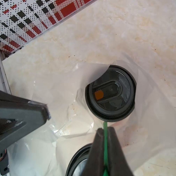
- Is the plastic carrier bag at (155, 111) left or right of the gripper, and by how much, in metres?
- Right 0.143 metres.
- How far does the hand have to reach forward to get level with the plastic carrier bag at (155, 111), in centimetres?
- 19.0 centimetres.
